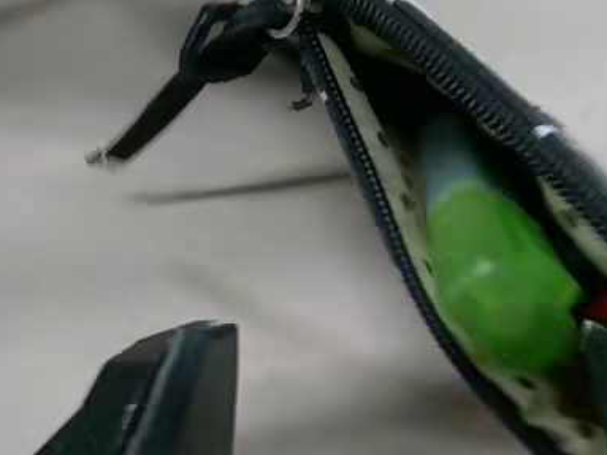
**Question:** At which pixel can you see the highlighter, and how far away, in m?
**Answer:** x=500, y=278, 0.11 m

**Question:** How much distance separates the camera from point x=442, y=75? (in m) A rough figure will do. Just the number.
**Answer:** 0.11

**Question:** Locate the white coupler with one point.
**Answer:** white coupler not visible

